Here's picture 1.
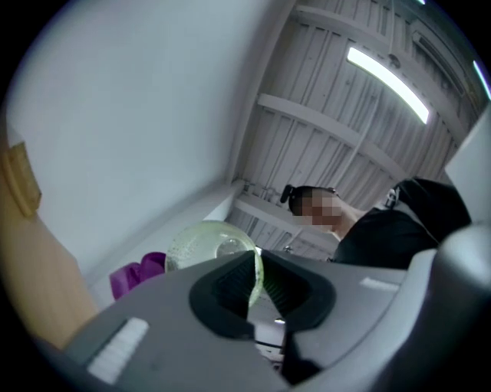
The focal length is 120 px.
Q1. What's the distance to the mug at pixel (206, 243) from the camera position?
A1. 11.8 cm

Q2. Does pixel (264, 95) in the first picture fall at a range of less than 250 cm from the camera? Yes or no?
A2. yes

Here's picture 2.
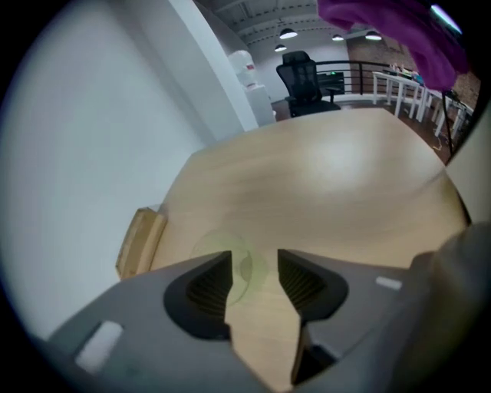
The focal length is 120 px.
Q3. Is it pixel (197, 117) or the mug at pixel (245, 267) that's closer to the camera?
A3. the mug at pixel (245, 267)

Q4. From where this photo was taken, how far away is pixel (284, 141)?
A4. 32.1 cm

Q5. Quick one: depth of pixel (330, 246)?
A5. 13.9 cm

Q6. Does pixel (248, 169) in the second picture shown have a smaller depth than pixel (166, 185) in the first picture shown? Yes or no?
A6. yes

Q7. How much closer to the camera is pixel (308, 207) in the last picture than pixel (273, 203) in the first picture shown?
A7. 174.6 cm

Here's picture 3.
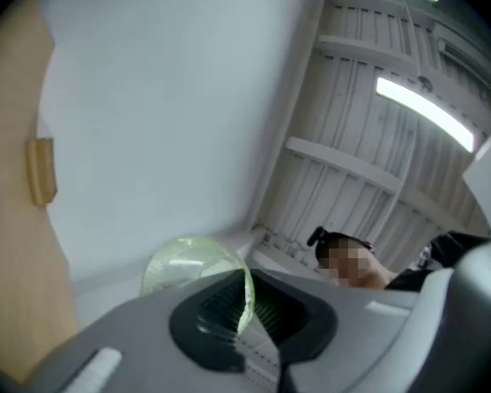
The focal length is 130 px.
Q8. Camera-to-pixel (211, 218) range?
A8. 112.9 cm

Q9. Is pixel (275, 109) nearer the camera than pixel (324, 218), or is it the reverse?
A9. pixel (275, 109)

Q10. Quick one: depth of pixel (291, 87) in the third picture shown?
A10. 114.3 cm

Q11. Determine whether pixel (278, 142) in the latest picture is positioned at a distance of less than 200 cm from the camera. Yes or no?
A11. yes

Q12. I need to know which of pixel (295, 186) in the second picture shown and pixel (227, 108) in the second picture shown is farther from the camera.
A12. pixel (227, 108) in the second picture shown

